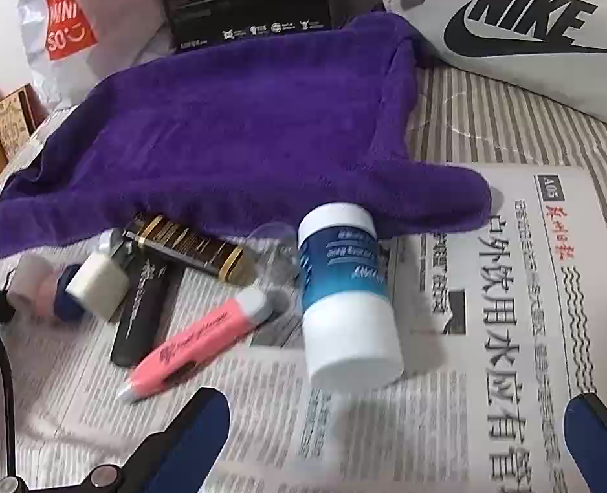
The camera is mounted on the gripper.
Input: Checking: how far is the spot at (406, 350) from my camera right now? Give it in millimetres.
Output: 157 mm
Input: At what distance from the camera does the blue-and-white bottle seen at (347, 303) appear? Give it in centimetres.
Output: 14.2 cm
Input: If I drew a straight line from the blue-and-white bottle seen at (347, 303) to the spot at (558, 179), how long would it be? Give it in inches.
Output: 5.7 in
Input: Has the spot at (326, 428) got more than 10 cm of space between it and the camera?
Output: yes
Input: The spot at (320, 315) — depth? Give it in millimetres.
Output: 143 mm
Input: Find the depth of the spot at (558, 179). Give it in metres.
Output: 0.187 m
